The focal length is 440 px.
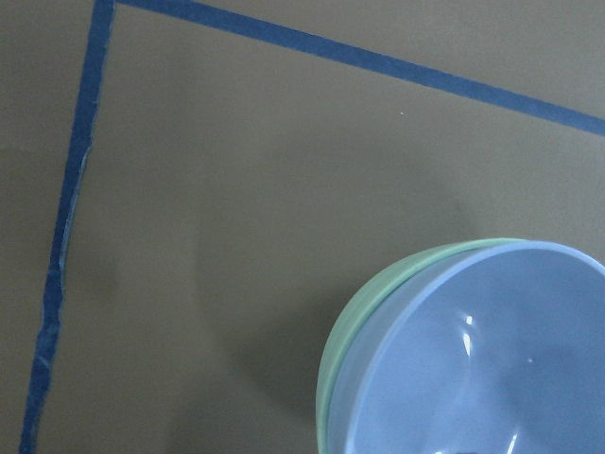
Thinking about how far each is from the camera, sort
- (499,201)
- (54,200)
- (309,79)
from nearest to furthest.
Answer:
1. (54,200)
2. (309,79)
3. (499,201)

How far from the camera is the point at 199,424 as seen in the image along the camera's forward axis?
8.84 inches

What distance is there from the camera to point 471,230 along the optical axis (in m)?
0.249

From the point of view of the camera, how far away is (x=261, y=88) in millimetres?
219

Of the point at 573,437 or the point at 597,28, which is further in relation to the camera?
the point at 597,28

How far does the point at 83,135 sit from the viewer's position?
204 mm

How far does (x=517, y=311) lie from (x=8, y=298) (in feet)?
0.804

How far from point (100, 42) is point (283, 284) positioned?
0.144m

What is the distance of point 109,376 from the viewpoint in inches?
8.42

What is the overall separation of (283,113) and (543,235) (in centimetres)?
16.8

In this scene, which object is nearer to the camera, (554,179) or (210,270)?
(210,270)

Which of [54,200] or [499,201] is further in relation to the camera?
[499,201]

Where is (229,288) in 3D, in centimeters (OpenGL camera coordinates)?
(-3.7, -3.0, -22.3)

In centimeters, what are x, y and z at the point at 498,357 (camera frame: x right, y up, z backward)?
(10.4, -6.8, -23.3)

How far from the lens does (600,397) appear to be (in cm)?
21.3

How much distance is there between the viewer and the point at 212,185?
0.218 m

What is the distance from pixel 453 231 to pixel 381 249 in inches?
1.71

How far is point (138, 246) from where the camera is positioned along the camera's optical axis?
212 millimetres

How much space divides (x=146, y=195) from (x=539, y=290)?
0.195 meters

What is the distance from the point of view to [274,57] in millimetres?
219

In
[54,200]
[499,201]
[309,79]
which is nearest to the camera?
[54,200]

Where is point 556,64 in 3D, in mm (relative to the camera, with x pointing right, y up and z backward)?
(146, 95, -252)

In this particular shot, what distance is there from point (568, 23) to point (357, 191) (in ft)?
0.522
